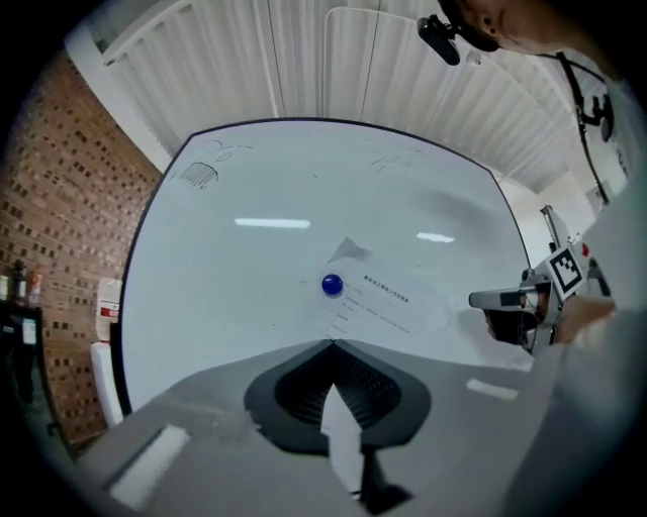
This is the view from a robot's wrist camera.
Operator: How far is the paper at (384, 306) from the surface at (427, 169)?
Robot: Approximately 36.4 centimetres.
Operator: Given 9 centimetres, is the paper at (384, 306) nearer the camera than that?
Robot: No.
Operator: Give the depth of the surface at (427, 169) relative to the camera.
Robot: Approximately 31.6 centimetres.
